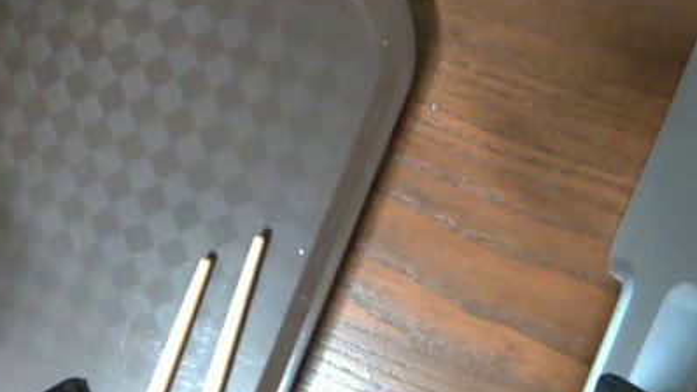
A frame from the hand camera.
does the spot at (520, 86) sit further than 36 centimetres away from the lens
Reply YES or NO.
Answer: NO
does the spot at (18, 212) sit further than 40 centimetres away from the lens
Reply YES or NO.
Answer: NO
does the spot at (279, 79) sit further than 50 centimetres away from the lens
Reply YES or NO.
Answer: NO
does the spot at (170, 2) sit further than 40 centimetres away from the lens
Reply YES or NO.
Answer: NO
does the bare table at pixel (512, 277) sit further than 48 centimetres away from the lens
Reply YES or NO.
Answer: NO
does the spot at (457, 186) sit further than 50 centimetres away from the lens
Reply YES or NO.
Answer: NO
